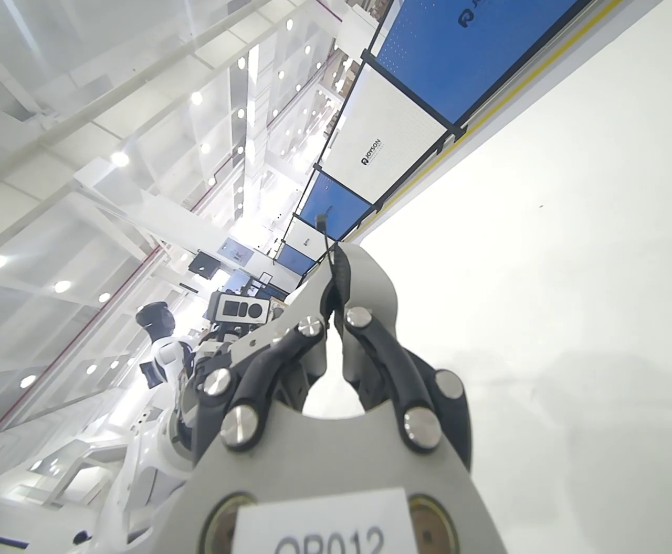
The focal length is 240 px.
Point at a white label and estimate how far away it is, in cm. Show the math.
Pixel: (371, 522)
Edge pixels: (236, 521), (410, 521)
Span in the image = 410 - 236 = 174 px
Actual span ~ 3.2 cm
Depth = focal length * actual span / span in the image = 240 * 3.2 / 174 = 4.4 cm
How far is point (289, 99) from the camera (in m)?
5.21
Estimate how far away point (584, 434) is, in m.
0.13
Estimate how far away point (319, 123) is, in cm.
553.6
